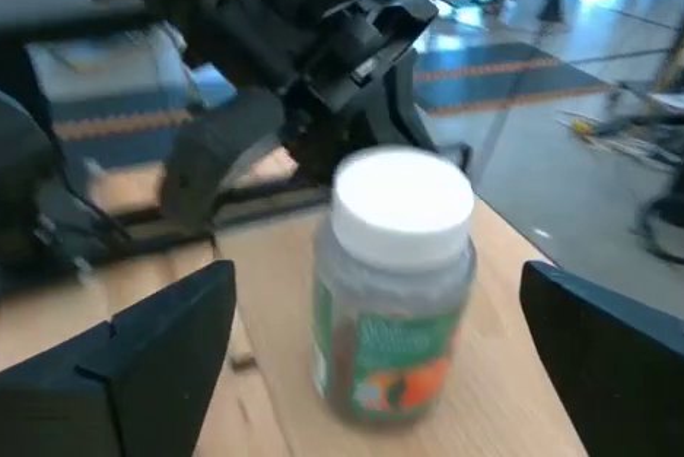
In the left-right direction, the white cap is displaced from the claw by 1.1 cm to the right.
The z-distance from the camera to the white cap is 15.7 cm.
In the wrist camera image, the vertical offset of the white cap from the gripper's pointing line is 0.2 cm up.
